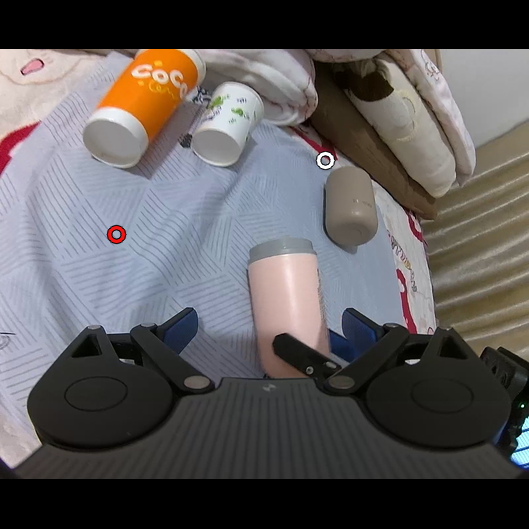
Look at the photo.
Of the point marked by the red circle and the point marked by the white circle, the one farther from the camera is the point marked by the white circle.
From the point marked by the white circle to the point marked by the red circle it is 411 millimeters.
